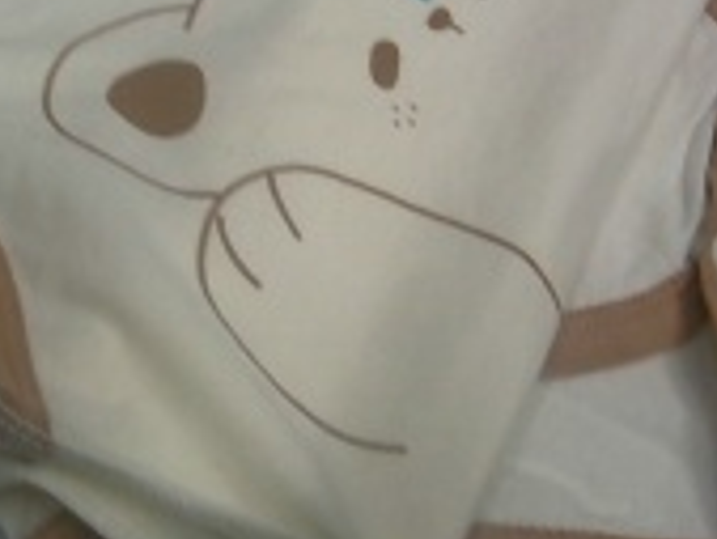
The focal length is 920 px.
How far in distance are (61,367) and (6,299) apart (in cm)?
1.5

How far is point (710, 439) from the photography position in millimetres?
187

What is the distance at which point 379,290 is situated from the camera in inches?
7.22

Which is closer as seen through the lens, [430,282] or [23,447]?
[23,447]

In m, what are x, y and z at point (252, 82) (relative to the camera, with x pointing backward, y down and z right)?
(-0.199, -0.041, -0.024)

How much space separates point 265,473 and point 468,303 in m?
0.055

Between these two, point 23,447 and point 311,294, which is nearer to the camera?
point 23,447

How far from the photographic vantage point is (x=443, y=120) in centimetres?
20.9

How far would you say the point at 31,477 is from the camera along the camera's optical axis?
0.137 meters

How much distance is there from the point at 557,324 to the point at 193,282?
7.2 centimetres

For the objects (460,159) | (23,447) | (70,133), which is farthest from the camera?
(460,159)

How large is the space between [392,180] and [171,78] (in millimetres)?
52

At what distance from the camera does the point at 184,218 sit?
0.179 m

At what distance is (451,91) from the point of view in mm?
213

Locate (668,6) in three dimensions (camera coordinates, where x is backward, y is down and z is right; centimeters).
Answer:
(-24.6, -6.7, 7.7)

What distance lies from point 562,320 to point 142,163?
0.089 meters

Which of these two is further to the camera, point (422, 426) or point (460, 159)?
point (460, 159)

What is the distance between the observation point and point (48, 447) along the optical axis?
136mm

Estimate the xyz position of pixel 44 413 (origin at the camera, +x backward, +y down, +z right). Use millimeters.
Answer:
(-135, 22, -48)

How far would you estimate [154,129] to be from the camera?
0.186 m

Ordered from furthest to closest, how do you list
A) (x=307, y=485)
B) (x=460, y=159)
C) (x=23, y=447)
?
(x=460, y=159) → (x=307, y=485) → (x=23, y=447)

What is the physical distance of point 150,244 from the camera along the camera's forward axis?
174mm

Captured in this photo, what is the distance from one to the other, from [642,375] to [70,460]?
111 millimetres
